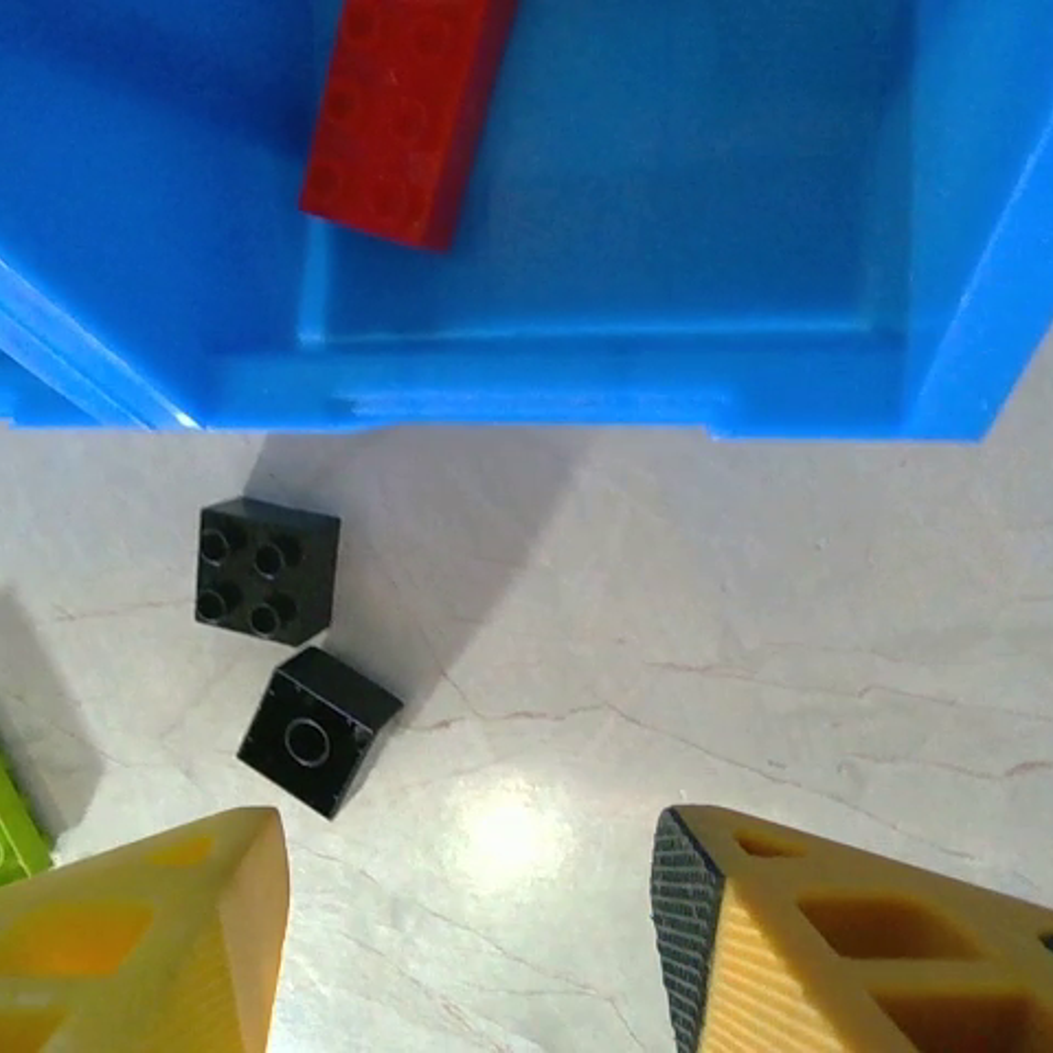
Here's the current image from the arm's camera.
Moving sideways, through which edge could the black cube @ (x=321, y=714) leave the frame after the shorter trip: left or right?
left

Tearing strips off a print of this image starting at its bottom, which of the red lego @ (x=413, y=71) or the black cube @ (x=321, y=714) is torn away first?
the black cube

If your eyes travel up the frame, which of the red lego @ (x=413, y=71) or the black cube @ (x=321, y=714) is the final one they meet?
the red lego

